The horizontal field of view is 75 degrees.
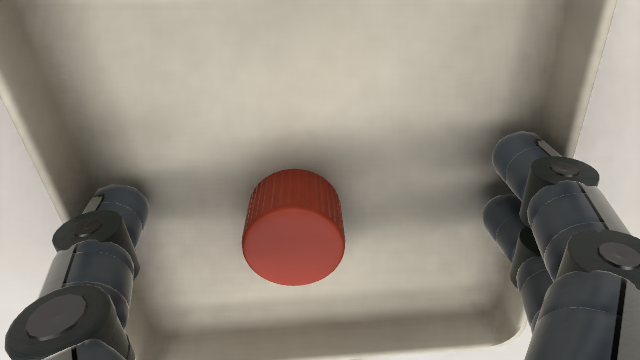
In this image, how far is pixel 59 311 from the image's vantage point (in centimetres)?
7.6

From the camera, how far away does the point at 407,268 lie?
0.144m

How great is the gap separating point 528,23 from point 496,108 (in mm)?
22

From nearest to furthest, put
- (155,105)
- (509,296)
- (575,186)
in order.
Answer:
(575,186) → (155,105) → (509,296)

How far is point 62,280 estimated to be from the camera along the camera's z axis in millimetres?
84

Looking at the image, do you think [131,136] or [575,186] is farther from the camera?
[131,136]

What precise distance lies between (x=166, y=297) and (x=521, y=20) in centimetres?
13.8

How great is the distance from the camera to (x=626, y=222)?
14.4 cm

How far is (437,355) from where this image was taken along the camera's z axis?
7.05 inches

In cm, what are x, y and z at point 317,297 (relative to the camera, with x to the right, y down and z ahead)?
(-0.1, 4.2, 15.0)

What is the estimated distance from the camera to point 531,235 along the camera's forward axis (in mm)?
103

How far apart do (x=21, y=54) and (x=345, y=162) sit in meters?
0.082

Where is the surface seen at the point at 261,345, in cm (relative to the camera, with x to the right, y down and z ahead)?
(-2.0, 5.7, 14.5)

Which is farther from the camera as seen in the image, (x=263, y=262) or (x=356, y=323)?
(x=356, y=323)

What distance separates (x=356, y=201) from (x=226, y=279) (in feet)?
0.176

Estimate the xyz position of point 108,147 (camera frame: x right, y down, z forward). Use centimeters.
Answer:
(-5.9, -0.9, 11.6)

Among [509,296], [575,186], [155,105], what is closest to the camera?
[575,186]

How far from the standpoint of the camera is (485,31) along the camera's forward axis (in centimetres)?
10.3

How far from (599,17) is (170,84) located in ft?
0.323

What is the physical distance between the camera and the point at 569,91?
0.098 meters

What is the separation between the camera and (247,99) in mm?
110

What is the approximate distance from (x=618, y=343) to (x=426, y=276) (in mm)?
93

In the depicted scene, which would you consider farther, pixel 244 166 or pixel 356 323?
pixel 356 323
